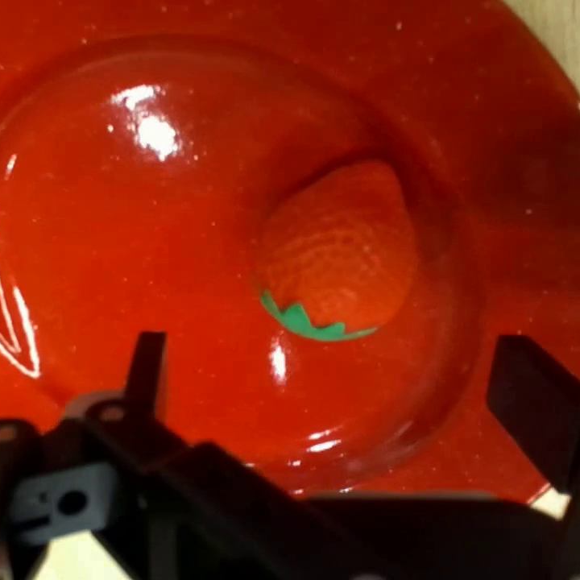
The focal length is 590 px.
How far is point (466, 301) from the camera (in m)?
0.176
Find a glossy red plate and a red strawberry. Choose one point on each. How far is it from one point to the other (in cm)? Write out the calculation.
Glossy red plate: at (92, 242), depth ≈ 22.0 cm
Red strawberry: at (341, 250), depth ≈ 16.2 cm
Difference across the image ≈ 8.1 cm
Depth difference = 22.0 - 16.2 = 5.8 cm
Distance = sqrt(difference across the image^2 + depth difference^2) = sqrt(8.1^2 + 5.8^2) = 10.0 cm
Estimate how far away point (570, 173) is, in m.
0.144
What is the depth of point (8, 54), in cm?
16.8
